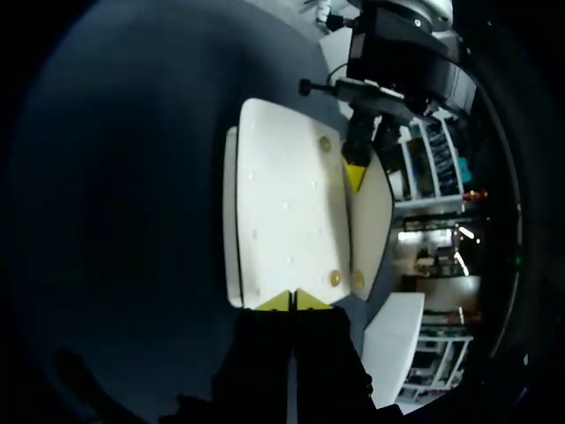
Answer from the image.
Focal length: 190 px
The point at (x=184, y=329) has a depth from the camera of 13 cm.
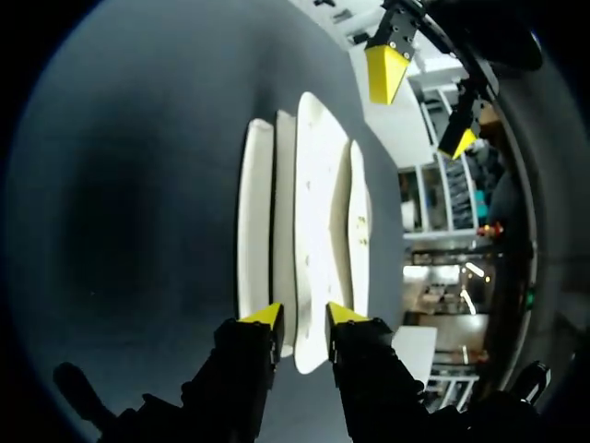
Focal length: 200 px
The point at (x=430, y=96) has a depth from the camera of 225 cm.
